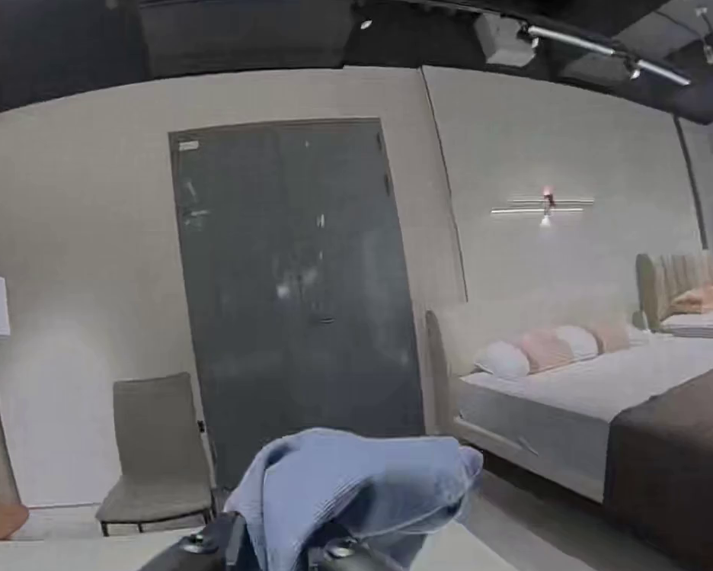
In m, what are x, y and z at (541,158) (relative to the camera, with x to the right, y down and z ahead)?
(1.555, -1.063, 3.370)

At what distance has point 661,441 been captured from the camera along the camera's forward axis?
120.1 centimetres

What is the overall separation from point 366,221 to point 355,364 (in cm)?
94.0

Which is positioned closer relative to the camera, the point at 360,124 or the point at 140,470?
the point at 140,470

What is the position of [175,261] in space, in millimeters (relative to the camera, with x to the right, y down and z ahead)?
(-1086, -163, 2465)

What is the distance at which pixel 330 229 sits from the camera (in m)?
2.787

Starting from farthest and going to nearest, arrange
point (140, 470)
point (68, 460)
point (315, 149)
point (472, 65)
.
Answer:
point (472, 65) → point (315, 149) → point (68, 460) → point (140, 470)

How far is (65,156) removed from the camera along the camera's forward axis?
90.69 inches

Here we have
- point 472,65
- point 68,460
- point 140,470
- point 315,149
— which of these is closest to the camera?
point 140,470

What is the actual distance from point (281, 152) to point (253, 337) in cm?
121.1

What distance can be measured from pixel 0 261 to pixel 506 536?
3.177 m

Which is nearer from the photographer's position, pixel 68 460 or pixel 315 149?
pixel 68 460

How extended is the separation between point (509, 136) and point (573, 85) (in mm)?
1299

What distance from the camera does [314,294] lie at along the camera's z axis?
2.717 m

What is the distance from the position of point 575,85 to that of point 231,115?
3.297m

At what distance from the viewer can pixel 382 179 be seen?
2.931 m

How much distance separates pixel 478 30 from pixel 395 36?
82.3cm

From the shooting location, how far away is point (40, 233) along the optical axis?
7.231ft

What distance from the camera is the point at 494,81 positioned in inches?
130.69

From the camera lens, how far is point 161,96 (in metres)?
2.534

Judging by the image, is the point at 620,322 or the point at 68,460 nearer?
the point at 68,460

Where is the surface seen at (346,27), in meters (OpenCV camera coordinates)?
(-0.007, -1.635, 2.469)

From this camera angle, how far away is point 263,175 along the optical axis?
2689 millimetres
